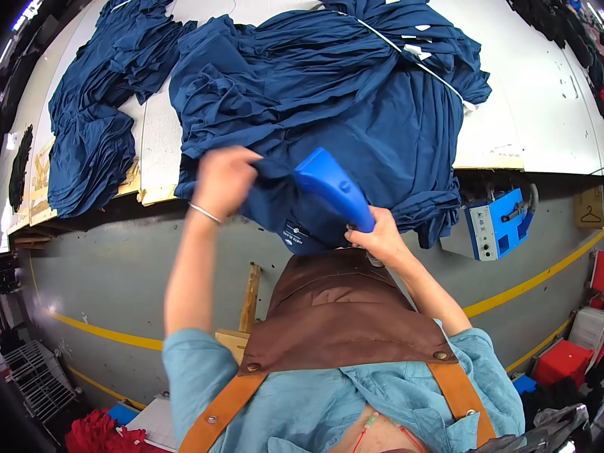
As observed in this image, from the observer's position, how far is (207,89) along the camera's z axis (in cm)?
32.4

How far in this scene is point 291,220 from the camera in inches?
16.98

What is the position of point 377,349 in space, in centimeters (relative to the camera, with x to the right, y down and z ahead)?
(7.4, 12.5, 20.1)

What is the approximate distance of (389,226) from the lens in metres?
0.342

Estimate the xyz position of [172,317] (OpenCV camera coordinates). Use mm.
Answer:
(-203, 142, 300)

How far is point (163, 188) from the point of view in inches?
21.38

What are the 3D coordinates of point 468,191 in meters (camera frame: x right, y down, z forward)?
(0.847, -0.172, 0.952)

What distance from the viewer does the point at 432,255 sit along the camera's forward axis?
52.06 inches

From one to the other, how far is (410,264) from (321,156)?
0.216 metres

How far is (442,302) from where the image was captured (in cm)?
32.1

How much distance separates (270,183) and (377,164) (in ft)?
0.705

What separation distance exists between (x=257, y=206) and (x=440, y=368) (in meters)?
0.353

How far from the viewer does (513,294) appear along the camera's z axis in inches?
50.36

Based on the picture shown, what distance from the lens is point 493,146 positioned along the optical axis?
0.494m

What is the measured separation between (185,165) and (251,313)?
0.731 m

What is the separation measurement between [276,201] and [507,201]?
1.036 m

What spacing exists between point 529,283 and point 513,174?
156.9cm

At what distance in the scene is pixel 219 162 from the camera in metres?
0.299
